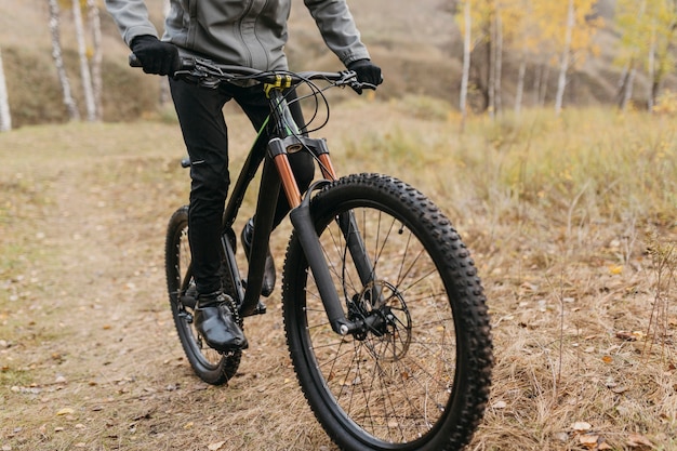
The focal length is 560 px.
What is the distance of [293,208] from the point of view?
2.01 metres

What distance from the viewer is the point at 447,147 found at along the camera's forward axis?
26.3 ft

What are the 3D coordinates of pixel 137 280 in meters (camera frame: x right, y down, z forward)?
(-1.91, 0.52, 5.29)

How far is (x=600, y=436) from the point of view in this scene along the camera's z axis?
1938 millimetres

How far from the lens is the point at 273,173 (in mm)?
2205

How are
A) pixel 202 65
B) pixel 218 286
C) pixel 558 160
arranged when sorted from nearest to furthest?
1. pixel 202 65
2. pixel 218 286
3. pixel 558 160

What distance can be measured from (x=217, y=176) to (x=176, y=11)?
0.75 m

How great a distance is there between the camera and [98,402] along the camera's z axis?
2.93m

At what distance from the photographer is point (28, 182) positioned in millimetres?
8570

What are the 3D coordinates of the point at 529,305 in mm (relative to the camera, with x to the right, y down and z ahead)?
(1099, 461, 3203)

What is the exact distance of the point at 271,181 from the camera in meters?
2.23

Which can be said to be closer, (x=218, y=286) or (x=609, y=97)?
(x=218, y=286)

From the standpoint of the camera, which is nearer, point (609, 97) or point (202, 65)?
point (202, 65)

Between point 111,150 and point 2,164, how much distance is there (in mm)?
2574

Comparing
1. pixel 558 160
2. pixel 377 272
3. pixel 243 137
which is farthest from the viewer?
pixel 243 137

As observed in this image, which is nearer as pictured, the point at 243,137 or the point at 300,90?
the point at 243,137

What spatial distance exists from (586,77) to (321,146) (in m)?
42.1

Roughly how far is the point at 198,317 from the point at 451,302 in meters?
1.46

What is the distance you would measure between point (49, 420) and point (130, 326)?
152cm

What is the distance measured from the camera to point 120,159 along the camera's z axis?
1070 centimetres

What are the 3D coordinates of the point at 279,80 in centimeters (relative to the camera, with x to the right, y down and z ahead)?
(-23, -57, 217)

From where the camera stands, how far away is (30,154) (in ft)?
36.6

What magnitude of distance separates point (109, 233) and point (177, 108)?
16.2 ft
